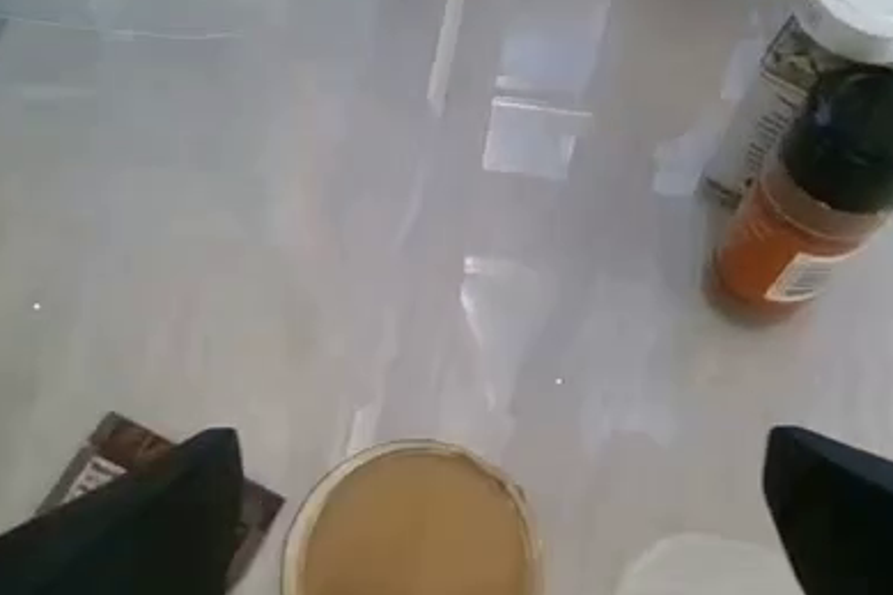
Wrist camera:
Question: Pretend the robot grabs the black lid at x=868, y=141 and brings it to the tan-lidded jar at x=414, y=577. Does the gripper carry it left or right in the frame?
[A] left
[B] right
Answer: A

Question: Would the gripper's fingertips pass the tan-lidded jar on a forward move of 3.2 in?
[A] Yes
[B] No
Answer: A

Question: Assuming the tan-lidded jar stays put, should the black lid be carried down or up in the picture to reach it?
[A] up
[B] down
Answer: B

